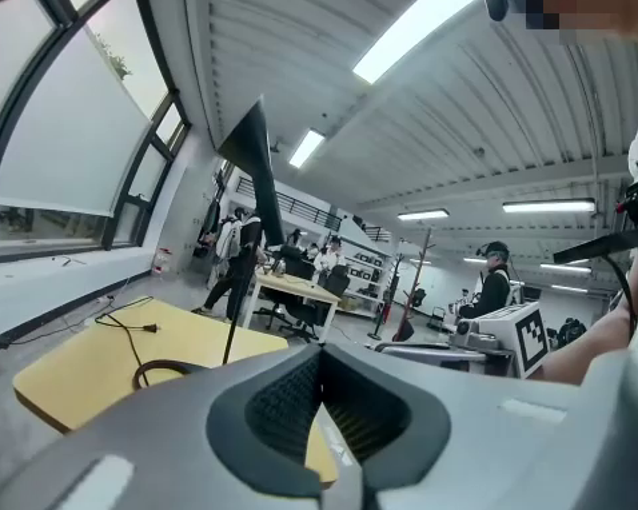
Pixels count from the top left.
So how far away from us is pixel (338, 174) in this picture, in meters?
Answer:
around 4.0 meters
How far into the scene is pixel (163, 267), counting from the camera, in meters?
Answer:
around 2.7 meters
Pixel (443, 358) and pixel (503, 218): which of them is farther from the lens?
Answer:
pixel (503, 218)
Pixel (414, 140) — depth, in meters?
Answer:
around 2.2 meters
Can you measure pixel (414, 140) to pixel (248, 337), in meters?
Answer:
around 2.8 meters
